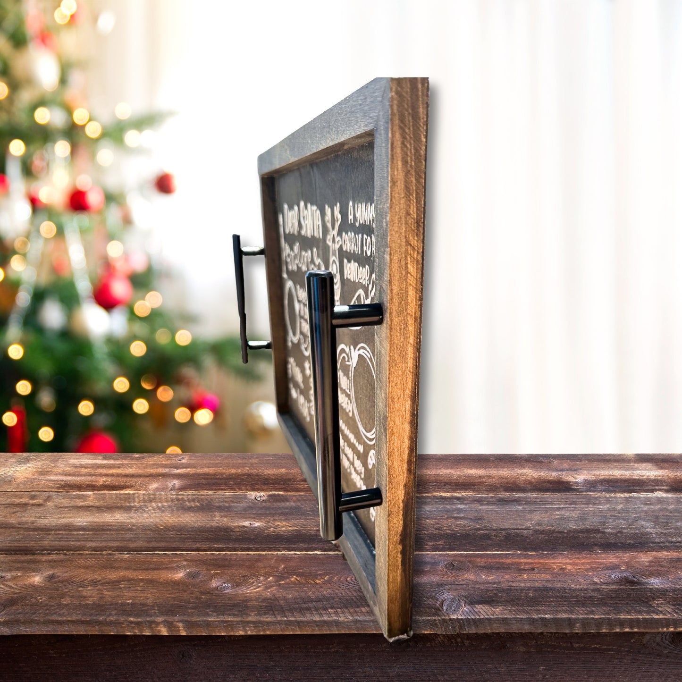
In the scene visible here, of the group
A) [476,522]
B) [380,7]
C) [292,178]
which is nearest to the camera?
[476,522]

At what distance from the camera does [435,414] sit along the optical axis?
8.13 ft

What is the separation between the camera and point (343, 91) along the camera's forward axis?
2336 millimetres

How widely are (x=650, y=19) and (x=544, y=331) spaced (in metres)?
1.08

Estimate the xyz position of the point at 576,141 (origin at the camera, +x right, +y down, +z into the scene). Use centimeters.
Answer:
(80, -68, 232)

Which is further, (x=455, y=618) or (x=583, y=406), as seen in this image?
(x=583, y=406)

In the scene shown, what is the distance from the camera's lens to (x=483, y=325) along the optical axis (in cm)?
241

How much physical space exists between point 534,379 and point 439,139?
90 centimetres

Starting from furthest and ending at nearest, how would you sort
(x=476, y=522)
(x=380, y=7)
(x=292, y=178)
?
(x=380, y=7) → (x=292, y=178) → (x=476, y=522)

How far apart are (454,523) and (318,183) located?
0.35 metres

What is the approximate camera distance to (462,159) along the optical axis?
2328 mm

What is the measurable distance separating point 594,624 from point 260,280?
206 centimetres

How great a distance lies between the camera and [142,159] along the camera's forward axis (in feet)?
7.86

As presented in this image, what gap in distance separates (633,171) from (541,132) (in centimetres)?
34

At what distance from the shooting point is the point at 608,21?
88.5 inches

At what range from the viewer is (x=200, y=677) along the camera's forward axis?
1.70 ft

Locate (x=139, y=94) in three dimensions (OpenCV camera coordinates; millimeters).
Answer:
(-703, -860, 2367)

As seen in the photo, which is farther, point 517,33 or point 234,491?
point 517,33

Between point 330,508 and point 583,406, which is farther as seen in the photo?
point 583,406

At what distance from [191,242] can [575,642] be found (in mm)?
2139

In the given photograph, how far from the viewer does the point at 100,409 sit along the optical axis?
2.04 m

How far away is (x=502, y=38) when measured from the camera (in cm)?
231

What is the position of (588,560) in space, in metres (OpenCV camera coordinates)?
(0.21, 0.19, 0.58)
